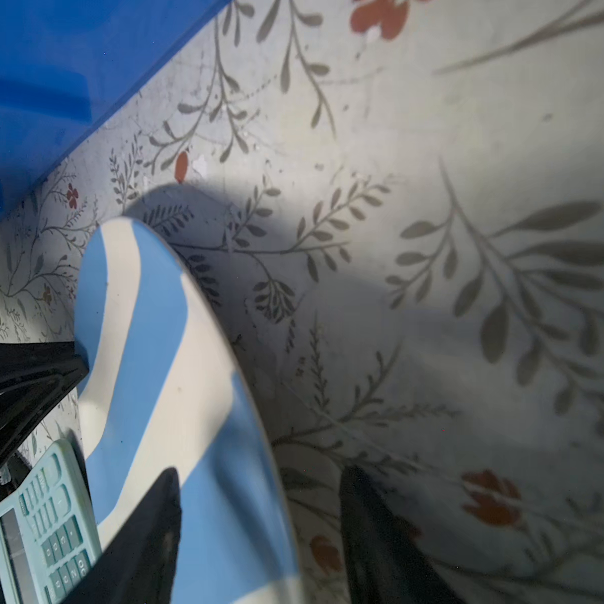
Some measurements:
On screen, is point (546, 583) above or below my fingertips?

Point (546, 583) appears below the fingertips in the picture.

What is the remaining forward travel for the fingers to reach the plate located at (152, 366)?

5.5 centimetres or so.

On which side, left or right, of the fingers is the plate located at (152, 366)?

Left, I think.

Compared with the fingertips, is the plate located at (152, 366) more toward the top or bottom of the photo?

The plate located at (152, 366) is closer to the top edge than the fingertips.

